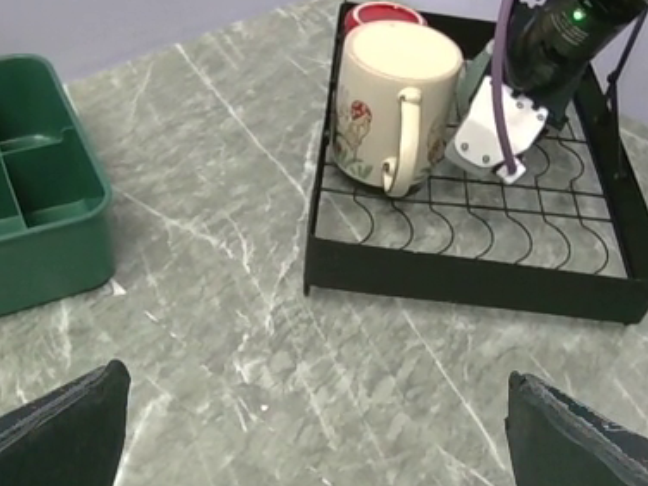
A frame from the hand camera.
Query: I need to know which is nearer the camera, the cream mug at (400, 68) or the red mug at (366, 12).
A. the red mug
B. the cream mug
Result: B.
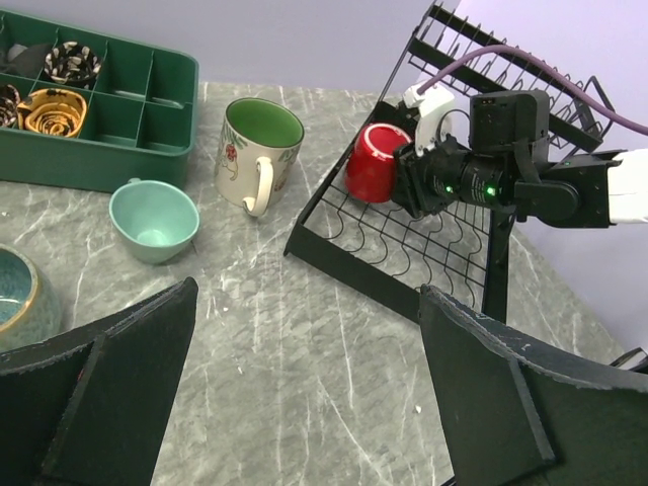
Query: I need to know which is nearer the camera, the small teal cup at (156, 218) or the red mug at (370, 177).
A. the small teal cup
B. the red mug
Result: A.
